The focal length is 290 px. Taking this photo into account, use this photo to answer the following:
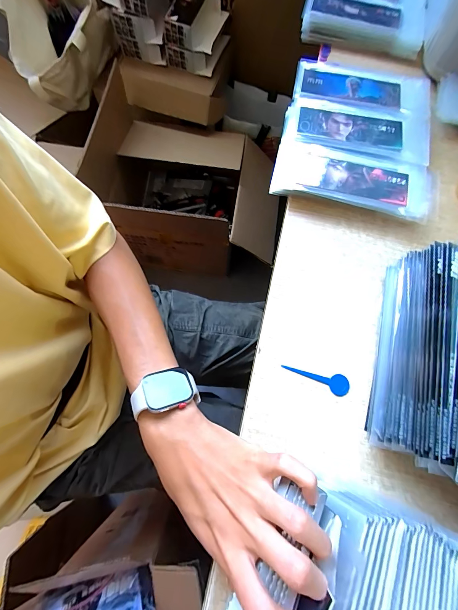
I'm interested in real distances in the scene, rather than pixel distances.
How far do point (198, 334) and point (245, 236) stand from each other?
0.48 m

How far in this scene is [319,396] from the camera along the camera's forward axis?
12.20 inches

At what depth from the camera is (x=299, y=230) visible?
1.211ft

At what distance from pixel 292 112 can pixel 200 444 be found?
1.409 ft

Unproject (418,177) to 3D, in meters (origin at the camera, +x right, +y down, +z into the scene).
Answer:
(0.235, -0.158, 0.358)

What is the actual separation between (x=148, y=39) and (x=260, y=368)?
3.743ft

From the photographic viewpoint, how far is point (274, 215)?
87.8 cm

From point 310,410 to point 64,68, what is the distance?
4.348ft

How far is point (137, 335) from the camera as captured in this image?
28.6cm

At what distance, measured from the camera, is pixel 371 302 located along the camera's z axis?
338 millimetres

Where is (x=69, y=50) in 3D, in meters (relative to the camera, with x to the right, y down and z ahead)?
(-0.522, -0.834, 0.946)

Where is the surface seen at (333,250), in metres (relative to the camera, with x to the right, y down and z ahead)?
(0.131, -0.068, 0.360)

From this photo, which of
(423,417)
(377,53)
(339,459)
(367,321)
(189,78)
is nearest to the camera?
(423,417)

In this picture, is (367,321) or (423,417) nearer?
(423,417)

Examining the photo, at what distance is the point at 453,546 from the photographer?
22.0 cm

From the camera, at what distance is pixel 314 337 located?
1.078 ft

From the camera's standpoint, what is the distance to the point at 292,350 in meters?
0.33

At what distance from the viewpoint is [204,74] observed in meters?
0.96

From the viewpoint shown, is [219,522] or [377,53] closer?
[219,522]

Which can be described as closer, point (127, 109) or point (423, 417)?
point (423, 417)

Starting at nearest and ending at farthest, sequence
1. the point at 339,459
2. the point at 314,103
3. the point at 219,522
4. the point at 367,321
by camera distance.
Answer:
the point at 219,522, the point at 339,459, the point at 367,321, the point at 314,103

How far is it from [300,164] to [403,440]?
322mm

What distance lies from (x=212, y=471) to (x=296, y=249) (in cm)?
26.2
